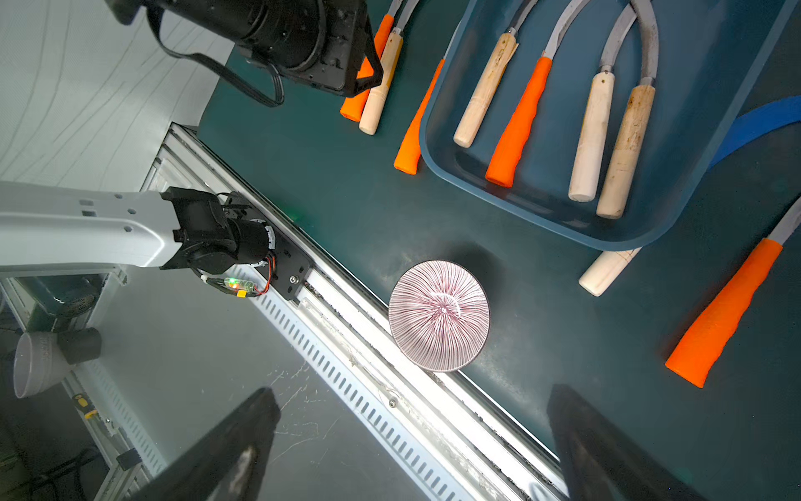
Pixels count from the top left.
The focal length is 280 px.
Prompt: Which way, right or left, should a helper shove the orange handle at [507, 153], as seen by the camera, so the gap between it and the gripper grows? Return JSON.
Response: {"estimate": "right"}

Prompt: Which side of the orange-handled sickle at [351, 110] needs a block so the orange handle at [507, 153] can't slide sideways into it, left or right, from the camera's view? Return JSON.
Response: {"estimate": "right"}

